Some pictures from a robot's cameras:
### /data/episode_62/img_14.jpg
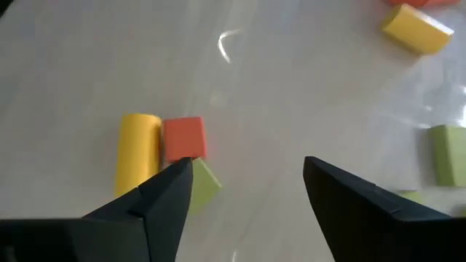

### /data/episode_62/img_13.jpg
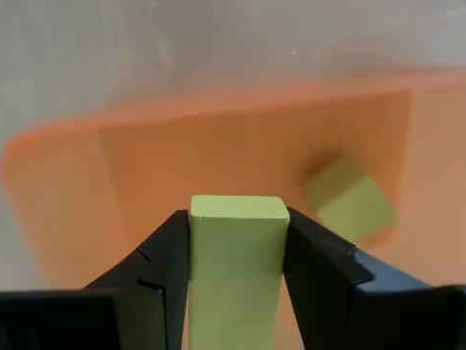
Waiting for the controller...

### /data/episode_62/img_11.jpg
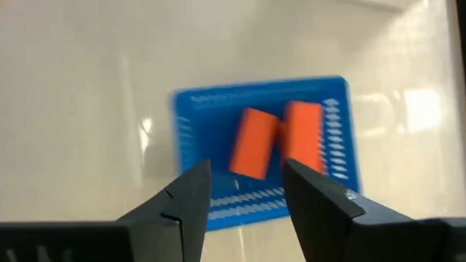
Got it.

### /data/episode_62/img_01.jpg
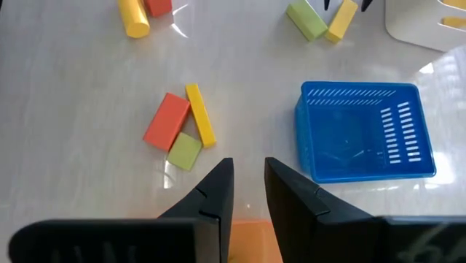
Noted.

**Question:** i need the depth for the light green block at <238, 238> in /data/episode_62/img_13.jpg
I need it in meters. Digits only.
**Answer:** 0.094

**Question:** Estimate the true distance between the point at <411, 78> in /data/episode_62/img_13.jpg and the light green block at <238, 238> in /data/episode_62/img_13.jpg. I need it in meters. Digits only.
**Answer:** 0.132

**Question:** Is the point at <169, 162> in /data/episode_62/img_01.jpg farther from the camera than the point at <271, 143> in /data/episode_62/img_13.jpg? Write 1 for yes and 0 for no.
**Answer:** 1

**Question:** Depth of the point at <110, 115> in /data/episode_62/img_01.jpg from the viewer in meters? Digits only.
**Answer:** 0.283

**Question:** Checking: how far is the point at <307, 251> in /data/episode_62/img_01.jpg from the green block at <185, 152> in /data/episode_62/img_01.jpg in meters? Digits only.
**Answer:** 0.222

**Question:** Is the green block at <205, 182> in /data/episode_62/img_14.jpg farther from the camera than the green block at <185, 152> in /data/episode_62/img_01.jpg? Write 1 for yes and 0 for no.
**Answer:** 0

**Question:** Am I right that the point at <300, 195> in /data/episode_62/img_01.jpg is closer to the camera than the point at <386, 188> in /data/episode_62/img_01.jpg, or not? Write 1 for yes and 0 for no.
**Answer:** 1

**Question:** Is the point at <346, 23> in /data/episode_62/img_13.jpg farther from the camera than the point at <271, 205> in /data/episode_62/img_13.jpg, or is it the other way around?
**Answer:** point at <346, 23> in /data/episode_62/img_13.jpg

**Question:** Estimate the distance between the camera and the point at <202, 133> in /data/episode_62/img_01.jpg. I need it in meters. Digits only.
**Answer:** 0.273

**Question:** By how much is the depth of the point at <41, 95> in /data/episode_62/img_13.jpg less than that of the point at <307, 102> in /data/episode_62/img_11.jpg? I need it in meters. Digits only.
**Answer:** 0.073

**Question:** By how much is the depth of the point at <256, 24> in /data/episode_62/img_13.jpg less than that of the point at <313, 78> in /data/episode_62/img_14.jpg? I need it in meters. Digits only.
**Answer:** 0.077

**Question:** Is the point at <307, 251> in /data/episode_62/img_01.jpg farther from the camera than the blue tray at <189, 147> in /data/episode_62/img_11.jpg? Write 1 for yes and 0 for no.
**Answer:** 0

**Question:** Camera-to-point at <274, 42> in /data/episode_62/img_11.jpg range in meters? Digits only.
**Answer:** 0.266

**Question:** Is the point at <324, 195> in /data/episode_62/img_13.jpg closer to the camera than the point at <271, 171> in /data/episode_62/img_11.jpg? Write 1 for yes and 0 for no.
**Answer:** 1

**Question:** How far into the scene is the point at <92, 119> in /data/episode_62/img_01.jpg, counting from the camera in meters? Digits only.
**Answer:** 0.279

